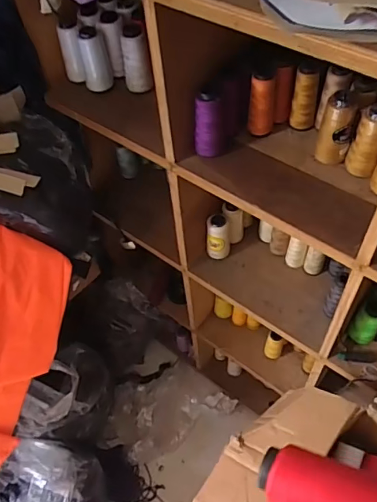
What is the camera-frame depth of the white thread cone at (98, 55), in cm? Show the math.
Opposite edges: (89, 25), (101, 92)
Real size across the line of sight ≈ 12.5 cm
Size in pixels = √((101 − 89)² + (92 − 25)²) = 68 px
Focal length ≈ 460 px
Depth = focal length × real size / size in pixels = 460 × 12.5 / 68 = 84.6 cm
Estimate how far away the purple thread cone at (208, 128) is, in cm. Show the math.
Opposite edges: (208, 93), (208, 157)
Real size across the line of sight ≈ 10.3 cm
Size in pixels = 157 − 93 = 64 px
Depth = focal length × real size / size in pixels = 460 × 10.3 / 64 = 74.0 cm
